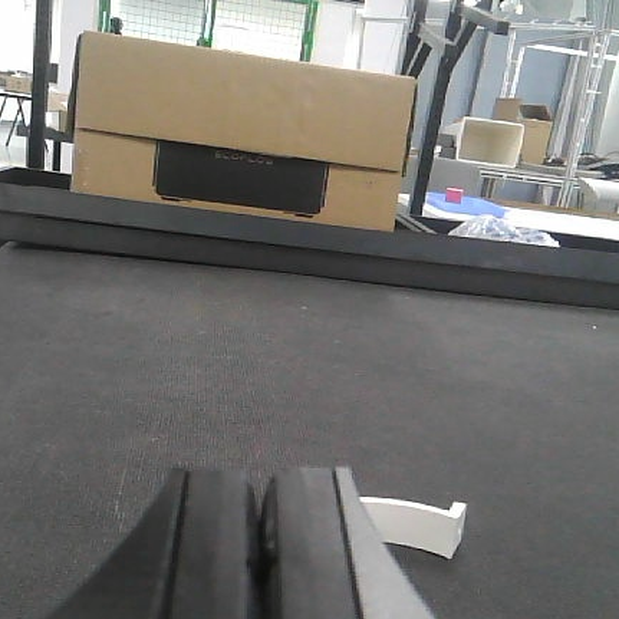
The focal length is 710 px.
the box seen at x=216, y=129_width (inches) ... 8.2
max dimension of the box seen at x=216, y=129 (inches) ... 17.9
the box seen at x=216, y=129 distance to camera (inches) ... 38.2
